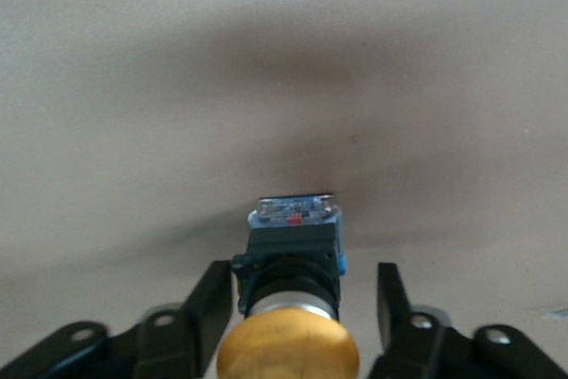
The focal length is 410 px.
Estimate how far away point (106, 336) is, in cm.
10.8
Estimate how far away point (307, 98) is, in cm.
16.3
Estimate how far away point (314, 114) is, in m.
0.166
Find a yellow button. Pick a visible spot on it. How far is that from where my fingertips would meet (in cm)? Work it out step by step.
Where the fingertips would meet: pixel (307, 284), depth ≈ 16.4 cm
Yellow button: pixel (283, 348), depth ≈ 10.4 cm
Ahead = object depth − fingertip depth = 10.4 − 16.4 = -6.0 cm
Right of the fingertips ≈ -0.2 cm
Down from the fingertips ≈ -0.5 cm
Total distance = √(ahead² + right² + down²) = √((-6.0)² + (-0.2)² + (-0.5)²) = 6.0 cm
